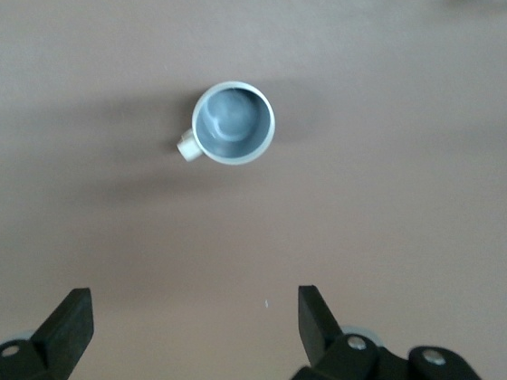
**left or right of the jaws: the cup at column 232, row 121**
right

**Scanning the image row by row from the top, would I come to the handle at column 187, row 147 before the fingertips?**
yes

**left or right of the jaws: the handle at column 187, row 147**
left

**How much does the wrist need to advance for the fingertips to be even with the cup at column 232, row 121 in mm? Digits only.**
294

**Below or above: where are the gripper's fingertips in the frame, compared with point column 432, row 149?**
below

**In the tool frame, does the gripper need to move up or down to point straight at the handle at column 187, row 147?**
up

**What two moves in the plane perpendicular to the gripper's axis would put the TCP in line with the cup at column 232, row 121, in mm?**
30 to the right, then 81 up

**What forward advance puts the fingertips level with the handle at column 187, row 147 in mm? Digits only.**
227

